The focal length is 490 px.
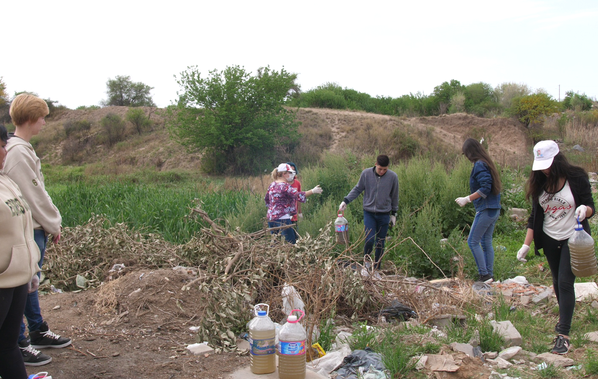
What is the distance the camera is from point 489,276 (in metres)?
6.37

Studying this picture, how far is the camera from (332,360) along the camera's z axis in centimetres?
370

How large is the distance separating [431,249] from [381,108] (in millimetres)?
33953

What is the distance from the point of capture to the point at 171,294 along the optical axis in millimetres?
4884

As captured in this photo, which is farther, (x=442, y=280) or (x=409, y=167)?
(x=409, y=167)

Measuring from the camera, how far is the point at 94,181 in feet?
69.0

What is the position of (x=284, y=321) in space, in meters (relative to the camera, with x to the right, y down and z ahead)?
(-0.13, 1.18, 4.40)

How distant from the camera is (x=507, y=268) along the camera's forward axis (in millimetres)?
6777

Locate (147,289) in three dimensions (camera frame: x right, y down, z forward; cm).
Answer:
(-152, 100, 488)

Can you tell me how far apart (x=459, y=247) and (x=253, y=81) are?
1892 cm

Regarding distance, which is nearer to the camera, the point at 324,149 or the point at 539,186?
the point at 539,186

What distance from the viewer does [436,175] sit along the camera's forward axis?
981 centimetres

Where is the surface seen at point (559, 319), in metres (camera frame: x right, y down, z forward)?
(2.16, 1.08, 4.20)

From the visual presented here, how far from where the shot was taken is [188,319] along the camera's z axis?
4610mm

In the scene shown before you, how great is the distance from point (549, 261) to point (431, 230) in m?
3.09

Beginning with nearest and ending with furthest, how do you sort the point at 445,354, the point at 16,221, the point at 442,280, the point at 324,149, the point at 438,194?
the point at 16,221 → the point at 445,354 → the point at 442,280 → the point at 438,194 → the point at 324,149

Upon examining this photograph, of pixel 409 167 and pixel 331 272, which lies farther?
pixel 409 167

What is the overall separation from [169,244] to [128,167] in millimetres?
25435

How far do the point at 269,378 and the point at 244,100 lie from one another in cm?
2179

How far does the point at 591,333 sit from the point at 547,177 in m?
1.40

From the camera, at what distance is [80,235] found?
6612 millimetres

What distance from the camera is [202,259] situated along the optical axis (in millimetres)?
5481

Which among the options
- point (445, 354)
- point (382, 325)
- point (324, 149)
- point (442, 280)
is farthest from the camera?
point (324, 149)
